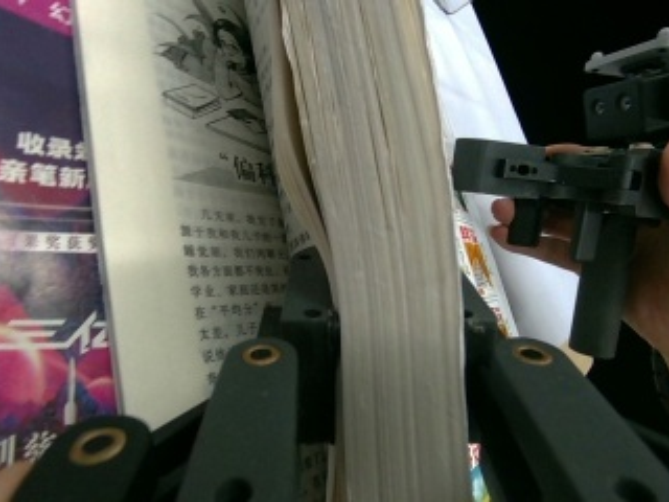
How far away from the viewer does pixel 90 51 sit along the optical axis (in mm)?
106

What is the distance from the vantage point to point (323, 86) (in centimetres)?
8.6

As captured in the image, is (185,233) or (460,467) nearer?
(460,467)

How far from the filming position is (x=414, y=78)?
0.080 m

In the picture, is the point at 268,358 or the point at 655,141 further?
the point at 655,141

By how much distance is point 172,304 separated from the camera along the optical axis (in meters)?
0.103

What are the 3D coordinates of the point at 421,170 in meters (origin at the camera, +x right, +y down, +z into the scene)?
(0.015, -0.014, 0.079)

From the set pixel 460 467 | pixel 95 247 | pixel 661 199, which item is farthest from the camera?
pixel 661 199

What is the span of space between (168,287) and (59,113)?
0.044 m

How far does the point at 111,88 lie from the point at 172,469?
0.088 metres

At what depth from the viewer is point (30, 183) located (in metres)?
0.087

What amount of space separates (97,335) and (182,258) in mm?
28

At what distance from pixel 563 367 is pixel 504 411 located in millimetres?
12

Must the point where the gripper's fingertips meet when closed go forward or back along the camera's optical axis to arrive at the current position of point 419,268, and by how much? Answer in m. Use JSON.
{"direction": "back", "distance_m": 0.036}

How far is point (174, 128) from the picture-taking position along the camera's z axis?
11.9 centimetres

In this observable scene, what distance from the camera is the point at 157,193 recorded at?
0.109 m

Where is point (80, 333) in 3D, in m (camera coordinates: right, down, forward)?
(-0.048, 0.016, 0.086)

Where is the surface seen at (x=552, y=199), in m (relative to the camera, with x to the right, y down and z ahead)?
(0.134, -0.032, 0.279)

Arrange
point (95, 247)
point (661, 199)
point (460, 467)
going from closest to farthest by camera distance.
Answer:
point (460, 467)
point (95, 247)
point (661, 199)

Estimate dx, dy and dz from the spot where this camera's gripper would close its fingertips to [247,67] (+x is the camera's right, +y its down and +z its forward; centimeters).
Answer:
(-3.7, -6.7, 3.4)

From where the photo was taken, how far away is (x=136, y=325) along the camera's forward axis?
0.311 feet

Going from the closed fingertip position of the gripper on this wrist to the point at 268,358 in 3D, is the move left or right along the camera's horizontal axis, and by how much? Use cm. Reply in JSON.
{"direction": "left", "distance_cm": 2.0}

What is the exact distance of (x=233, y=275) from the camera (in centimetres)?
9.8

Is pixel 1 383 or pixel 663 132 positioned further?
pixel 663 132

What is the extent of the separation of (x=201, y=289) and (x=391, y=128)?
2.07 inches

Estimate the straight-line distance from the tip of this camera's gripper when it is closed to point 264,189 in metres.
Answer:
0.041

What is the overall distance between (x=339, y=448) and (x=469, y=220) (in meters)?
0.243
